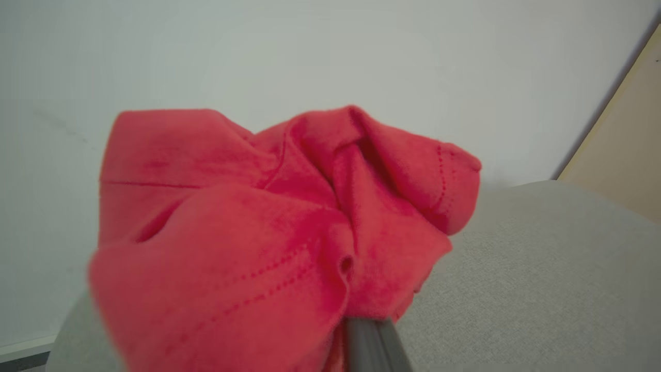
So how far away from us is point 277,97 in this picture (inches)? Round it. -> around 13 inches
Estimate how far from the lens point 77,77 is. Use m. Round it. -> around 0.24 meters
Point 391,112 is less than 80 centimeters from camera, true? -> yep
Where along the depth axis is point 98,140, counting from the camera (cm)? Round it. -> around 28 centimeters
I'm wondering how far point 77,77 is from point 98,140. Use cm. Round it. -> around 7 centimeters
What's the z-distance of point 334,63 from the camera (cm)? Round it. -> around 33 centimeters
